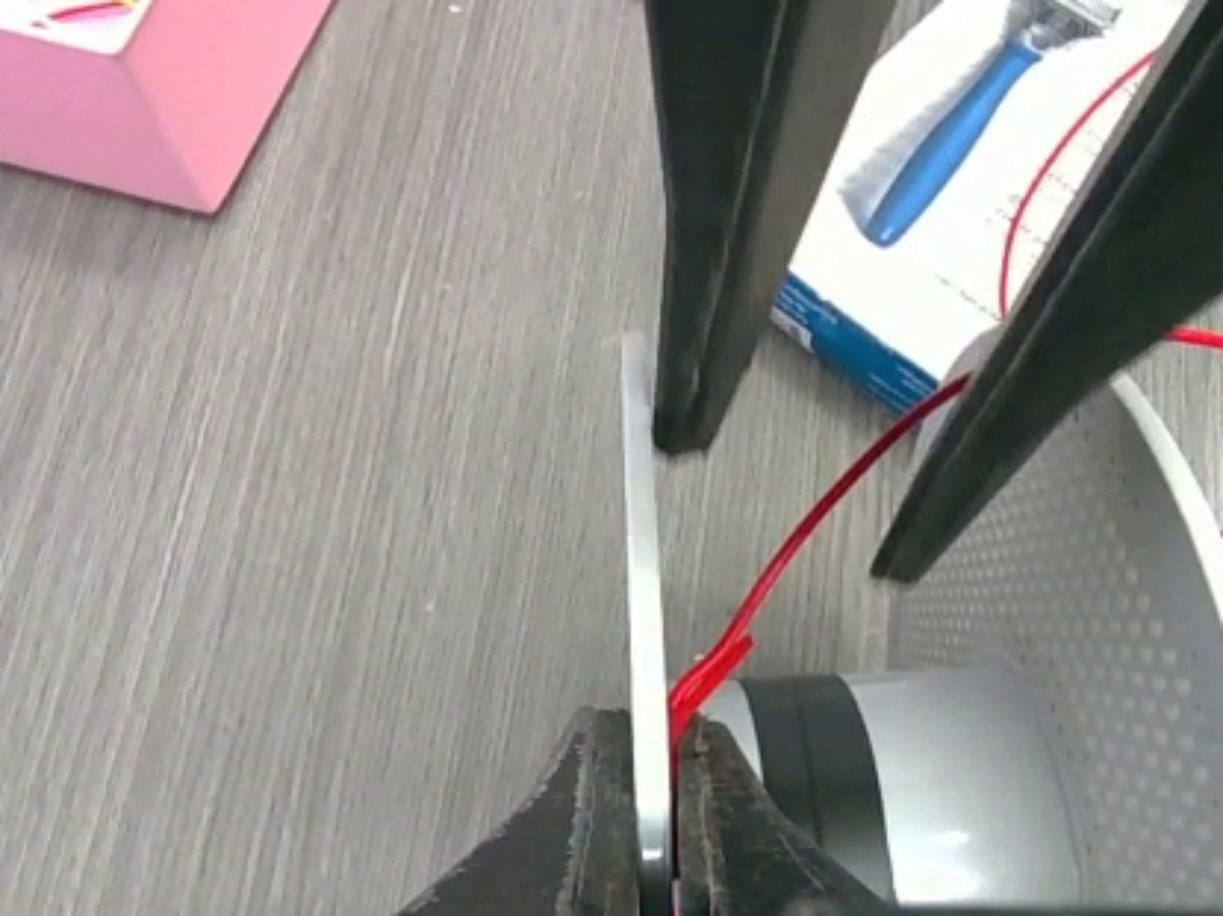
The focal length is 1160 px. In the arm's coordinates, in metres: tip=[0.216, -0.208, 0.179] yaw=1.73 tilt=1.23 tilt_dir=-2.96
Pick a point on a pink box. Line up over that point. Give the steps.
Pink box: at (157, 116)
Going straight down, the gripper lands at: (654, 742)
Offset right in the image ≈ -0.152 m
Offset up in the image ≈ 0.211 m
Image right, in the arm's axes = (cos(yaw), sin(yaw)) = (cos(1.73), sin(1.73)) = (-0.159, 0.987)
Image up, in the arm's axes = (-sin(yaw), cos(yaw)) = (-0.987, -0.159)
Move = offset right × image right + offset up × image up = -0.152 × (-0.159, 0.987) + 0.211 × (-0.987, -0.159) = (-0.184, -0.184) m
Goal = tip + move = (0.216, -0.208) + (-0.184, -0.184) = (0.032, -0.392) m
Length of the move = √((-0.184)² + (-0.184)²) = 0.260 m
Lined up before the move (within 0.02 m)? 0.260 ≥ 0.02, so no
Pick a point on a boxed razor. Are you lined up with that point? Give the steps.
Boxed razor: at (962, 110)
Going straight down, the gripper lands at: (654, 742)
Offset right in the image ≈ 0.081 m
Offset up in the image ≈ 0.218 m
Image right, in the arm's axes = (cos(yaw), sin(yaw)) = (cos(1.73), sin(1.73)) = (-0.159, 0.987)
Image up, in the arm's axes = (-sin(yaw), cos(yaw)) = (-0.987, -0.159)
Move = offset right × image right + offset up × image up = 0.081 × (-0.159, 0.987) + 0.218 × (-0.987, -0.159) = (-0.228, 0.045) m
Goal = tip + move = (0.216, -0.208) + (-0.228, 0.045) = (-0.012, -0.163) m
Length of the move = √((-0.228)² + 0.045²) = 0.232 m
Lined up (within 0.02 m)? 0.232 ≥ 0.02, so no
